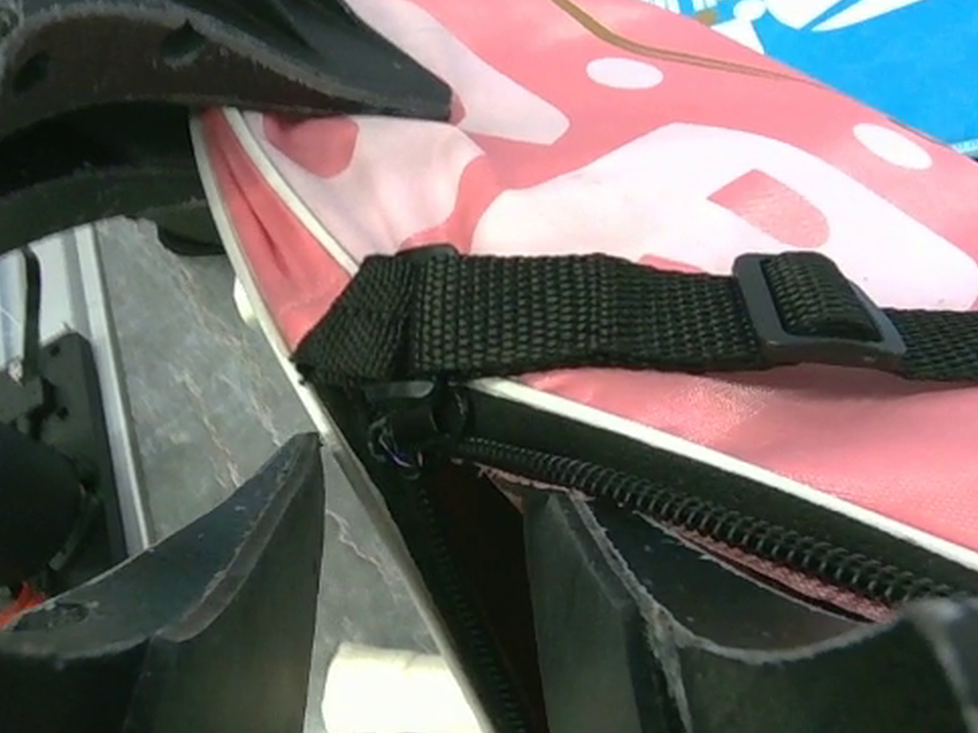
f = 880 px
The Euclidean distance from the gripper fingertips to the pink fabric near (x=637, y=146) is 78 millimetres.
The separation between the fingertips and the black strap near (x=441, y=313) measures 30 millimetres.
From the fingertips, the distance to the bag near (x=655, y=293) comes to 47 millimetres.
